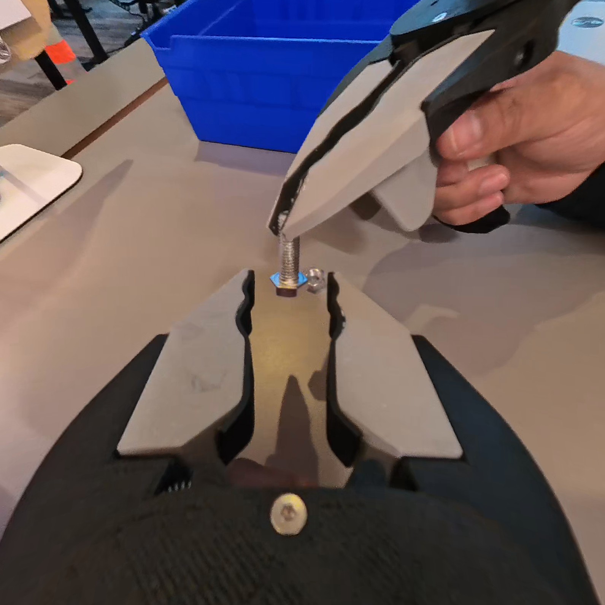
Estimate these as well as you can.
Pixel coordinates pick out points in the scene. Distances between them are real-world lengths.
pixel (487, 352) / pixel (96, 417) distance ... 20.7 cm
pixel (487, 352) or pixel (547, 476) in front ... pixel (547, 476)
pixel (5, 108) depth (from camera) ... 220.9 cm
proximity winner pixel (341, 10) vs pixel (96, 417) ... pixel (96, 417)
depth to pixel (402, 286) ... 22.7 cm
camera depth of pixel (505, 384) ... 18.6 cm
real distance pixel (5, 108) to pixel (505, 384) ... 344.5 cm
